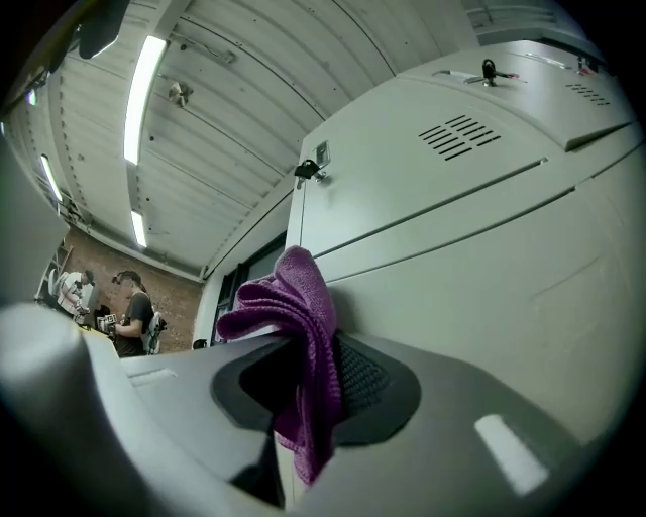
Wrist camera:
[request] When you look at this picture and think about how far things are from the camera, which would you say is nearer, the spot at (275,182) or the spot at (267,136)?
[reply] It looks like the spot at (267,136) is nearer.
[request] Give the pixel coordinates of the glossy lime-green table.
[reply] I'd need a view that shows the glossy lime-green table, and this one doesn't.
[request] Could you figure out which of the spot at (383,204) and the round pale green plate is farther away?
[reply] This image doesn't seem to have a round pale green plate in it.
[request] Judging from the image, how far is the spot at (197,178) from the spot at (407,203)? Round it.
[reply] My estimate is 2.4 metres.
[request] Locate the cloth with one point.
[reply] (321,366)
